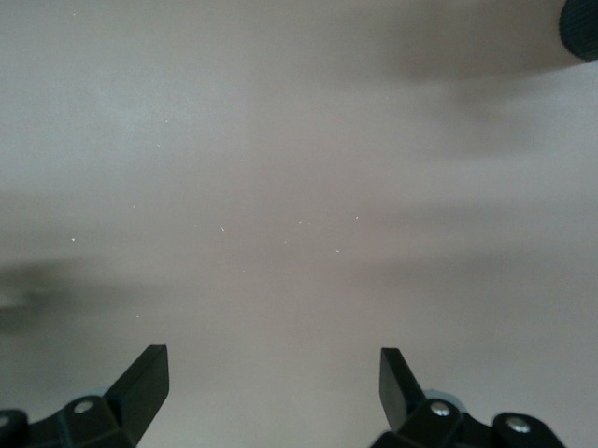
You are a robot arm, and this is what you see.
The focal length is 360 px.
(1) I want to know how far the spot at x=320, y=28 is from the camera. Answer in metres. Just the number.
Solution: 0.457
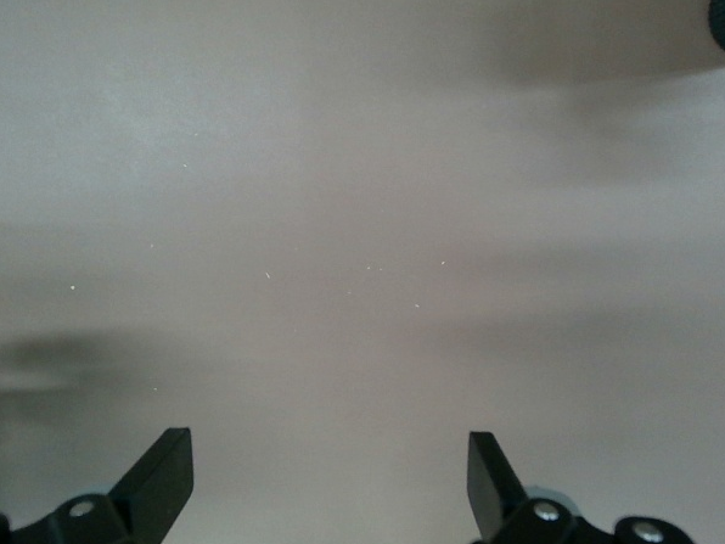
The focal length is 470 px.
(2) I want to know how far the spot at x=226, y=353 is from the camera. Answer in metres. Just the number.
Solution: 0.540
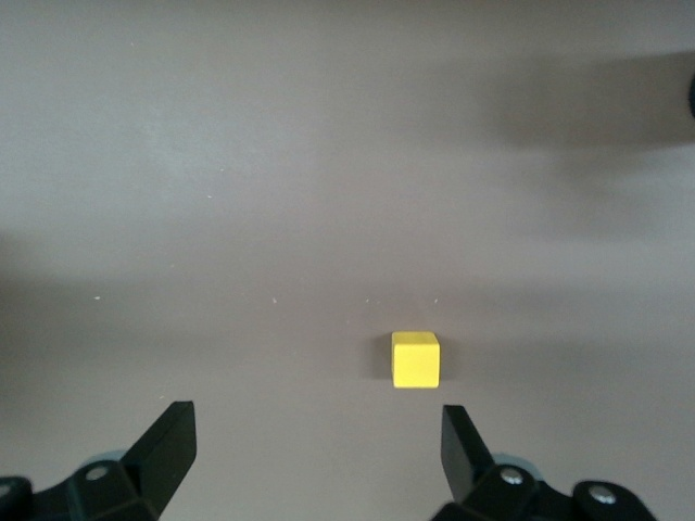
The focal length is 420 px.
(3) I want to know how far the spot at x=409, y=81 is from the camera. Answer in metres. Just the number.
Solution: 0.461
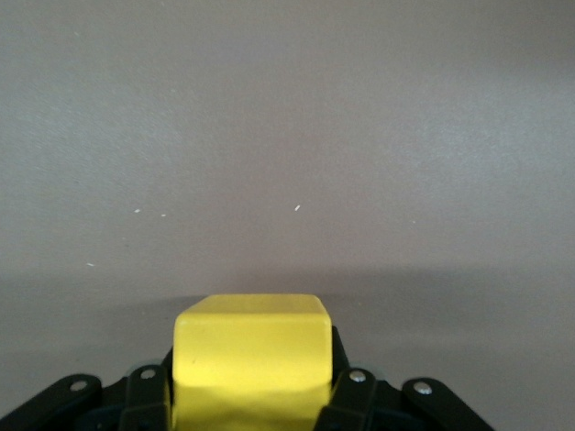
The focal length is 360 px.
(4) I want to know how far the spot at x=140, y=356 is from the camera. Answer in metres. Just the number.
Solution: 0.177
